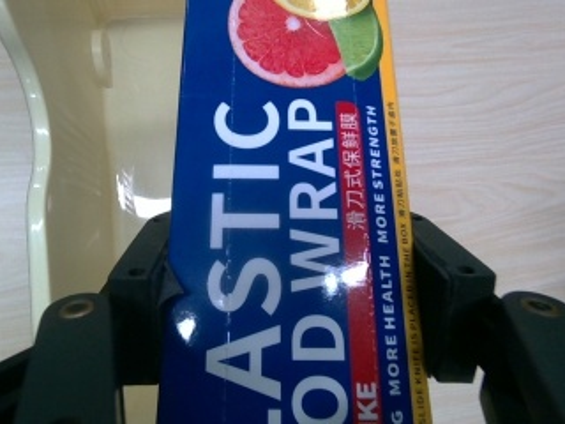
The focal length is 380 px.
Input: Next, the distance between the long plastic-wrap box at (288,219) and the point at (242,318). I need it in millimetres.
Output: approx. 23 mm
Input: Of the two, the point at (505,198) and the point at (415,258), which one is farther back?
Output: the point at (505,198)
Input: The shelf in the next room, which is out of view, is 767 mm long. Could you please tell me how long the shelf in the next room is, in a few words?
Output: It is 767 mm long.
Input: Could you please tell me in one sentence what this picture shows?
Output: A blue box of plastic food wrap with citrus fruit pictured on it is between the black fingers of a gripper, with a cream-coloured container beside it on a pale, wood-grained surface.
Input: Tell me: the point at (73,181) or the long plastic-wrap box at (288,219), which is nearer the camera?
Output: the long plastic-wrap box at (288,219)
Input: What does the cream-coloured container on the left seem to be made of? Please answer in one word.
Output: Plastic
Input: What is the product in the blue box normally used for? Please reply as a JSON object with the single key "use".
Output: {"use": "wrapping and covering food to keep it fresh"}
